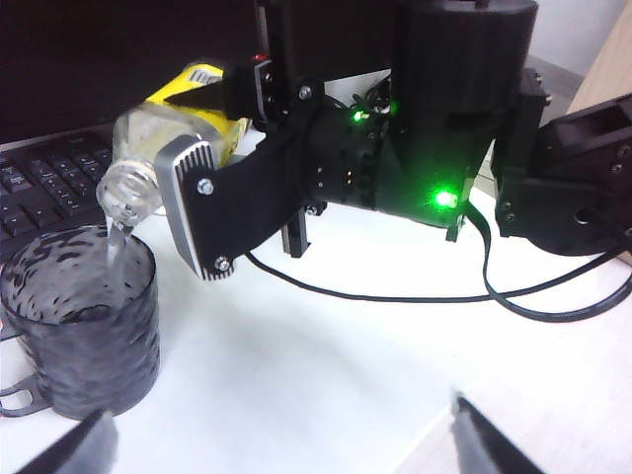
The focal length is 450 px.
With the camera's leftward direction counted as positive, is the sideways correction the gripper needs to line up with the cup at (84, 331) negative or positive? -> positive
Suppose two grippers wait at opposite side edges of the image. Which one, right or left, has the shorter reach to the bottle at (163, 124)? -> left
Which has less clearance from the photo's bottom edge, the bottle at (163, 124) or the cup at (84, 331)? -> the cup
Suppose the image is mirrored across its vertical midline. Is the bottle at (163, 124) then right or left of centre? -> right
